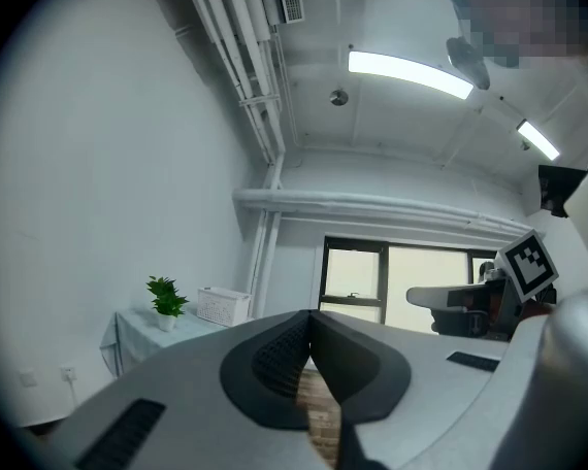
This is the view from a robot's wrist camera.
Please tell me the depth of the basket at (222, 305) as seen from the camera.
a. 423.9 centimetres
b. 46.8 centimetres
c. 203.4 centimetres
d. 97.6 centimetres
d
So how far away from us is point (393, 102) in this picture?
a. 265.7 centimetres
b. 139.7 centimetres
b
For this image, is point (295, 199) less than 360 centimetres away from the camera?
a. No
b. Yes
b
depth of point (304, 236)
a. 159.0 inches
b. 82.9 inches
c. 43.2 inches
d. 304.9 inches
b
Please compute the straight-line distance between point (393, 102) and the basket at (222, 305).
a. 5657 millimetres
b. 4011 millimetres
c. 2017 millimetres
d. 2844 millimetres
d
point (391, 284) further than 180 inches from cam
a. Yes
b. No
b
